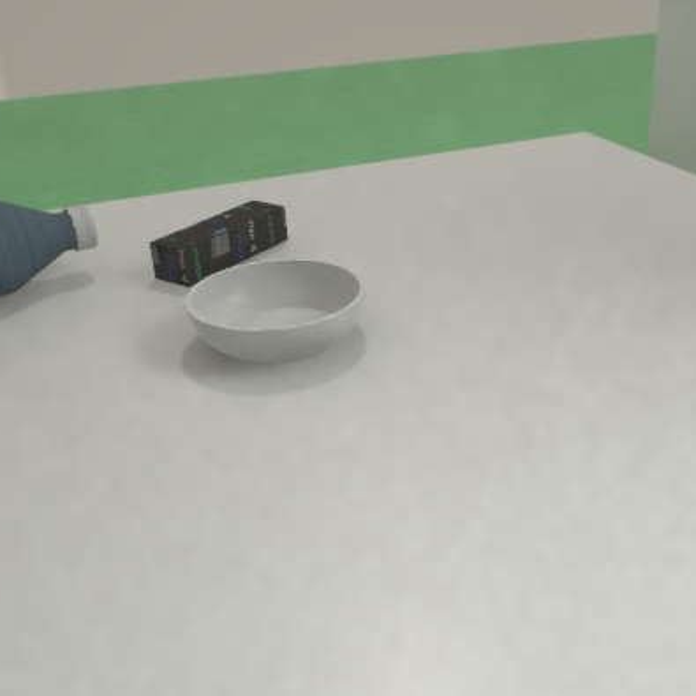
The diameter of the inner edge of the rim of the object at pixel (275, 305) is 97mm.
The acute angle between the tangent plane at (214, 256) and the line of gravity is 0°.
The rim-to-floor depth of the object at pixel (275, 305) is 26mm.
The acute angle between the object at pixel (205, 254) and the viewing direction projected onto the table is 39°.
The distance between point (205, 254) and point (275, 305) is 79mm.
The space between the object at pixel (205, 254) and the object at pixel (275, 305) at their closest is 52mm.
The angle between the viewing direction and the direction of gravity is 63°.
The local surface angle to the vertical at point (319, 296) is 40°.
